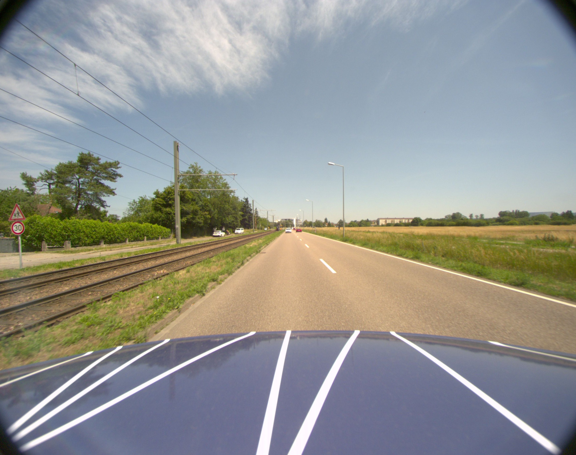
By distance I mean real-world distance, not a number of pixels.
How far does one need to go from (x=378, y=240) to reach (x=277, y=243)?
391 inches

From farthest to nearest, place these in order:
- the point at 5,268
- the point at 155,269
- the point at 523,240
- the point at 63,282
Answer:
the point at 523,240
the point at 5,268
the point at 155,269
the point at 63,282

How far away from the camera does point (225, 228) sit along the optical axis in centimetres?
5987

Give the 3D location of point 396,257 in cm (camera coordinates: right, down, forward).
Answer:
(543, 141, 1021)

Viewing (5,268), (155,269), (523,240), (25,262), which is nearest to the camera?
(155,269)

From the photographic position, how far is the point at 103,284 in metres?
6.92

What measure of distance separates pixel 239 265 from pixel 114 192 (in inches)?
1943

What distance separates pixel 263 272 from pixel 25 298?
23.2 ft

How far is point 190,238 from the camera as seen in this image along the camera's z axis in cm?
3717

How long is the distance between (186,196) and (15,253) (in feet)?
68.8

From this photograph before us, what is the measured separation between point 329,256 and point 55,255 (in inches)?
862

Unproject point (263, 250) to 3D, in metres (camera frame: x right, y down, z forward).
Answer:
(-1.90, 1.57, 15.22)

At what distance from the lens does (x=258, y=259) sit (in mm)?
10882

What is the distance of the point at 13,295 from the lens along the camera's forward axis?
6.09m

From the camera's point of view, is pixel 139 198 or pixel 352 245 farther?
pixel 139 198

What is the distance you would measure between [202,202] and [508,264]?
4331 cm

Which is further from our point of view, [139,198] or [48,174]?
[139,198]

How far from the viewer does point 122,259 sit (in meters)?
12.9

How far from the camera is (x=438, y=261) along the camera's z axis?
885cm

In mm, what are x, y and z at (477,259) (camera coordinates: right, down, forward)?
(7132, 1137, 7657)

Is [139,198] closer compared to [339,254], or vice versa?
[339,254]

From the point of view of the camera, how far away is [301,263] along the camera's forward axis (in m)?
9.61

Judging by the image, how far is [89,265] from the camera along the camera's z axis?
11.0 m
